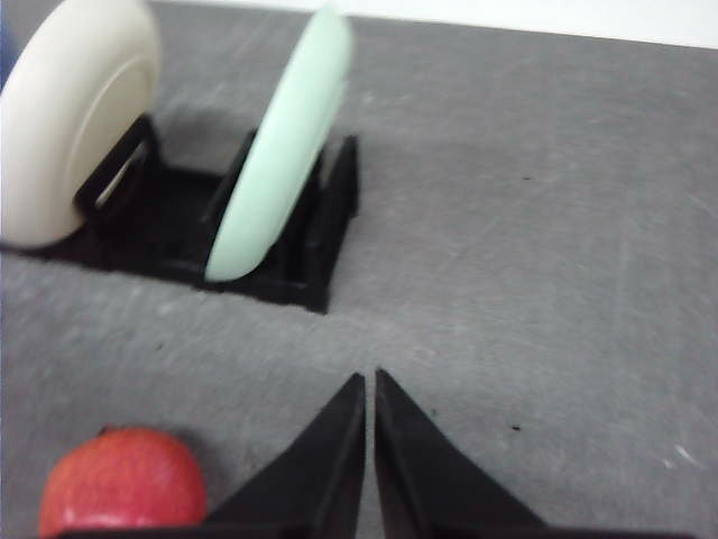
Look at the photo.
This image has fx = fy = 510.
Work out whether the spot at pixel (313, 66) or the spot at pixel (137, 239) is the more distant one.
The spot at pixel (137, 239)
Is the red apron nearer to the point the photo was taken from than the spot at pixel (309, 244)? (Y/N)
Not visible
